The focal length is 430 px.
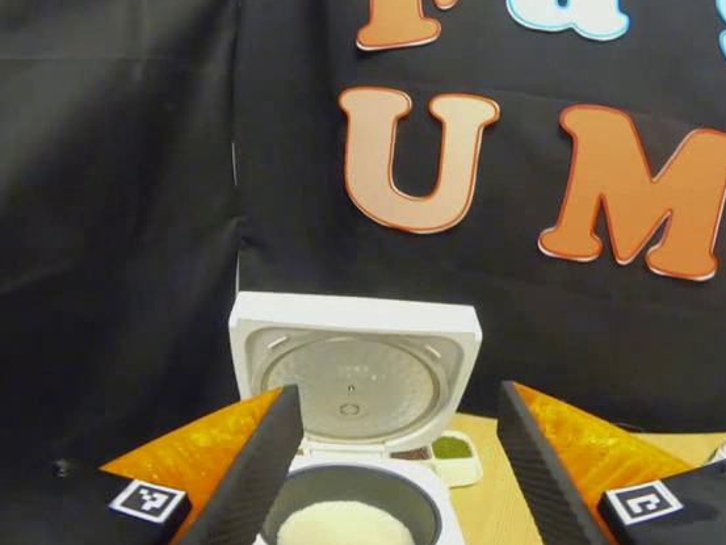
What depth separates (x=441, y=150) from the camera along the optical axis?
0.753 metres

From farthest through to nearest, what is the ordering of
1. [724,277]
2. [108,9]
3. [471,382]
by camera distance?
[471,382] > [724,277] > [108,9]

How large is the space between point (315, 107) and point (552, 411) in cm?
89.4

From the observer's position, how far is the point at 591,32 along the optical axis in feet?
1.831

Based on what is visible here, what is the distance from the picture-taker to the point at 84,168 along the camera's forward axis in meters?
0.587

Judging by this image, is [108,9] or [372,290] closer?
[108,9]

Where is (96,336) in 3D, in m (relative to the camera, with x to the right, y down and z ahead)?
(-0.505, 0.154, 0.675)

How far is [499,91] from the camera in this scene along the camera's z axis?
66.8 centimetres

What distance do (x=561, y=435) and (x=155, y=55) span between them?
890 mm

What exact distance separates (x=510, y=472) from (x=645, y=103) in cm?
77.2

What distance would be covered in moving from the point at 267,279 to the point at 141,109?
0.561 m

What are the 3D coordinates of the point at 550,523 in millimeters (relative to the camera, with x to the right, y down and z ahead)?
(47, 78, 85)

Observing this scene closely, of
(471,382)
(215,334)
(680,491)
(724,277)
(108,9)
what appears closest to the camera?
(680,491)

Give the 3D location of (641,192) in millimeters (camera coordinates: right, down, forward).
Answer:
(491, -148, 612)

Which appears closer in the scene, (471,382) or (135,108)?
(135,108)

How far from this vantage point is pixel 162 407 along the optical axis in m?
0.857

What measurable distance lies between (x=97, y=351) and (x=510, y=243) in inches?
32.58

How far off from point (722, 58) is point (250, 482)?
3.009ft

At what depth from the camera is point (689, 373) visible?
2.162 feet

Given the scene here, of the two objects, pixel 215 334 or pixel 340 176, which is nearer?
pixel 340 176

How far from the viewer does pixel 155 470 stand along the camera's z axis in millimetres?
93

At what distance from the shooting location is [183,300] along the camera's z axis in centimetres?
88.9

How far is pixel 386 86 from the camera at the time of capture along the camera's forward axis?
0.756m
